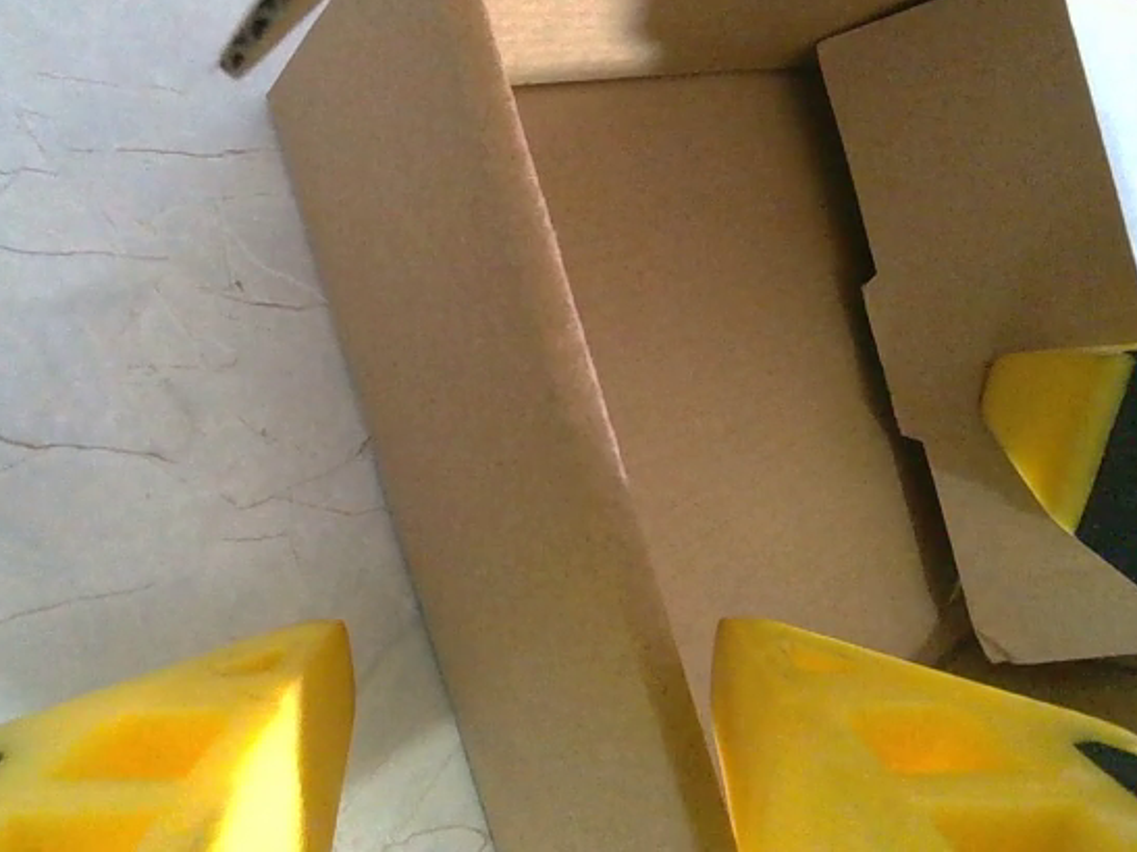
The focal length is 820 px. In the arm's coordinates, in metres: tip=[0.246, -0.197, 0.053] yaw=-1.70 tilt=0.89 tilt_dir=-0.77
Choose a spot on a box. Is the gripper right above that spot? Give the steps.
Box: pixel (593, 281)
Going straight down, the gripper lands at: (531, 664)
Offset right in the image ≈ 0.037 m
Offset up in the image ≈ 0.061 m
Image right, in the arm's axes = (cos(yaw), sin(yaw)) = (cos(-1.70), sin(-1.70)) = (-0.129, -0.992)
Image up, in the arm's axes = (-sin(yaw), cos(yaw)) = (0.992, -0.129)
Move = offset right × image right + offset up × image up = 0.037 × (-0.129, -0.992) + 0.061 × (0.992, -0.129) = (0.056, -0.045) m
Goal = tip + move = (0.246, -0.197) + (0.056, -0.045) = (0.302, -0.242) m
Length of the move = √(0.056² + (-0.045)²) = 0.072 m
Lined up (within 0.02 m)? 0.072 ≥ 0.02, so no
